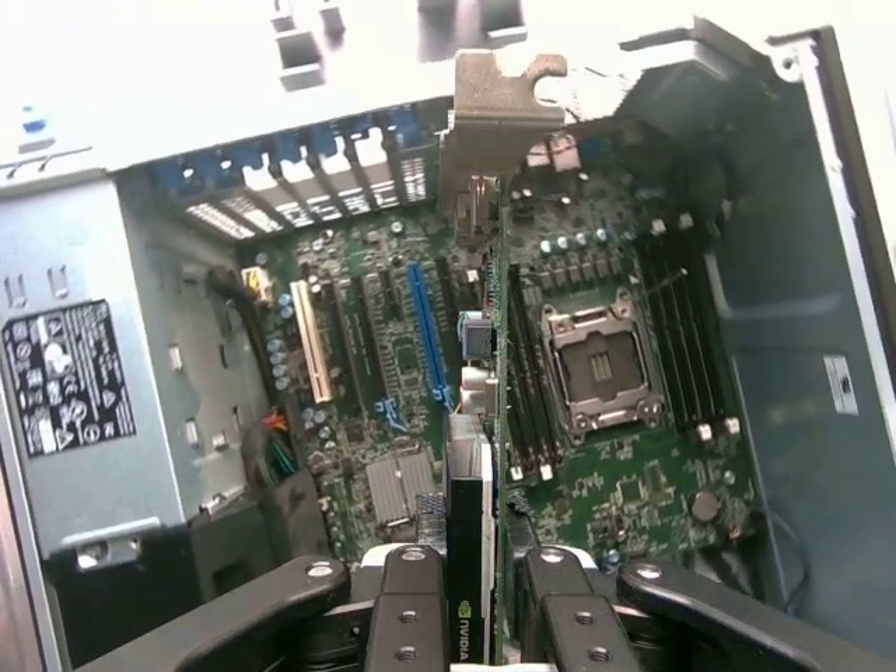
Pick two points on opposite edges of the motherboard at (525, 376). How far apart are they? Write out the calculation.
True size ~ 30.4 cm
Edge pixels: (303, 424), (719, 336)
Size in pixels = sqrt((719 - 303)**2 + (424 - 336)**2) = 425 px
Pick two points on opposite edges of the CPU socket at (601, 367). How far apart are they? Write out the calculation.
True size ~ 8.4 cm
Edge pixels: (590, 309), (612, 424)
Size in pixels = sqrt((612 - 590)**2 + (424 - 309)**2) = 117 px
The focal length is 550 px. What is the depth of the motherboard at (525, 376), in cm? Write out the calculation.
Distance from the camera = focal length * true size / size in pixels = 550 * 30.4 / 425 = 39.3 cm
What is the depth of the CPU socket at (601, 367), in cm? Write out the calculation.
Distance from the camera = focal length * true size / size in pixels = 550 * 8.4 / 117 = 39.5 cm
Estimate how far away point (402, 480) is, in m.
0.39
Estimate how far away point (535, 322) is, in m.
0.40
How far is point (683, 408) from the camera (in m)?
0.39
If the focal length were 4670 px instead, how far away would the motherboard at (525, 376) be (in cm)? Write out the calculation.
Distance from the camera = focal length * true size / size in pixels = 4670 * 30.4 / 425 = 334.0 cm
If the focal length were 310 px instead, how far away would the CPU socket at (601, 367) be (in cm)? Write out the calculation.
Distance from the camera = focal length * true size / size in pixels = 310 * 8.4 / 117 = 22.3 cm
